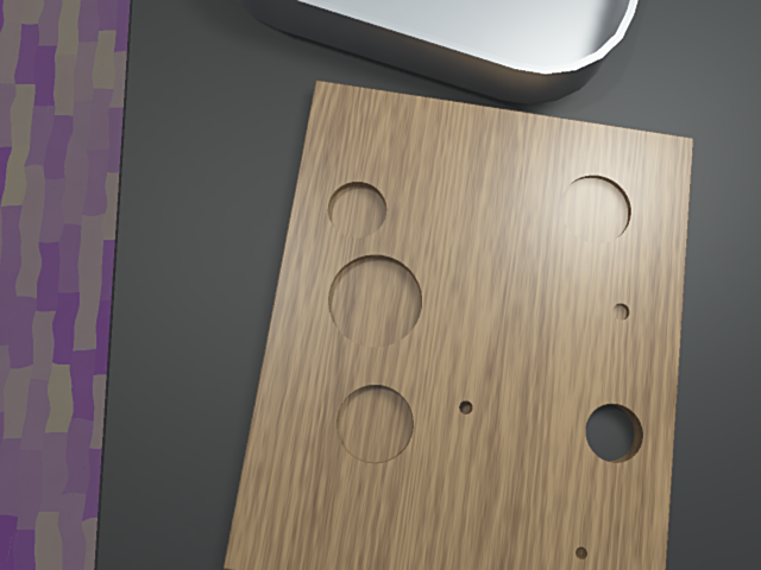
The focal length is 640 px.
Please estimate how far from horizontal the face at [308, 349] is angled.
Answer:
0 degrees
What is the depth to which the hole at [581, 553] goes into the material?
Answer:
0.2in
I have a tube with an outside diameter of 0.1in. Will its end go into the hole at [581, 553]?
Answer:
Yes
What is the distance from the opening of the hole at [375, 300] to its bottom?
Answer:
0.2in
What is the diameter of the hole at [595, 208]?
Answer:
1.3in
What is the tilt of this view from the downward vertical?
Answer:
11 degrees
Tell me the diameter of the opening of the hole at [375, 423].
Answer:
1.3in
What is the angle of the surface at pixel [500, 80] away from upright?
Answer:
0 degrees
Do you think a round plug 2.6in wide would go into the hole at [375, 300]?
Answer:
No
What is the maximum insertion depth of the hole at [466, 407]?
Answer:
0.3in
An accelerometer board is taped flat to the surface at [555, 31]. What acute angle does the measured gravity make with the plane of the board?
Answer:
90 degrees
